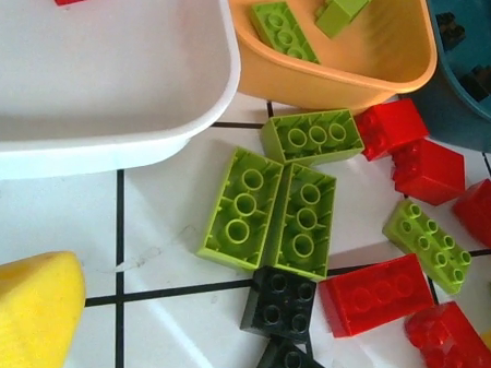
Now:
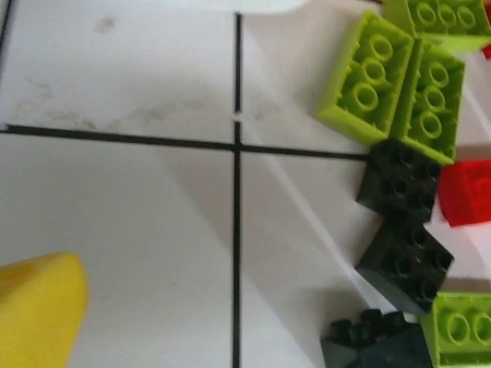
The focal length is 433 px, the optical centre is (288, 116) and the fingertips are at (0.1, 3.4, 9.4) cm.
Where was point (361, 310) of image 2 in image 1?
out of view
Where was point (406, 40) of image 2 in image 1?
[276, 168]
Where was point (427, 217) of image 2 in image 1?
[301, 338]
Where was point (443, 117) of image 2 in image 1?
[315, 235]
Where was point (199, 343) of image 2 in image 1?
out of view
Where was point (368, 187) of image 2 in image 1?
[246, 316]
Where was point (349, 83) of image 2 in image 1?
[221, 221]
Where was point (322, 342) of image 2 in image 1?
out of view
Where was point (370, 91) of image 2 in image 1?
[241, 224]
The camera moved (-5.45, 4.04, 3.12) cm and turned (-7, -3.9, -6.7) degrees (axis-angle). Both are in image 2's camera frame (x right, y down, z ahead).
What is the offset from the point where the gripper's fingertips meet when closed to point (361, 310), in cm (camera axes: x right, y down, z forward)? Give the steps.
Same point in image 1: out of view, so can't triangulate
Depth ≈ 19.7 cm
Right of the camera = (x - centre x) · depth / focal length = (361 - 288) · 19.7 / 433 = 3.3 cm
Down from the camera = (y - centre y) · depth / focal length = (310 - 116) · 19.7 / 433 = 8.8 cm
From the fingertips = (right, down, depth) - fingertips = (3.3, 8.8, 19.7) - (0.1, 3.4, 9.4) = (3.2, 5.4, 10.3) cm
If I closed now, would that point be between the fingertips? no
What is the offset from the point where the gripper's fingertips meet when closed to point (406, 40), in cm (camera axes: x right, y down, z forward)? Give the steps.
Same point in image 1: (276, 168)
Lens distortion: small
With the camera's turn undone = (276, 168) rotated by (7, 3.9, 6.7) degrees = (303, 115)
Shift in x = 303 - 406 = -103 px
Pixels from centre = 303 - 288 = 15 px
Depth = (focal length · move right - pixels from centre · move ahead) / shift = (433 · (-5.45) - 15 · 3.12) / (-103) = (-2359.85 - 46.8) / (-103) = -2406.65 / (-103) = 23.4 cm
Right of the camera = (x - centre x) · depth / focal length = (406 - 288) · 23.4 / 433 = 6.4 cm
Down from the camera = (y - centre y) · depth / focal length = (40 - 116) · 23.4 / 433 = -4.1 cm
From the fingertips = (right, down, depth) - fingertips = (6.4, -4.1, 23.4) - (0.1, 3.4, 9.4) = (6.3, -7.5, 14.0) cm
If I closed now, would that point be between the fingertips? no
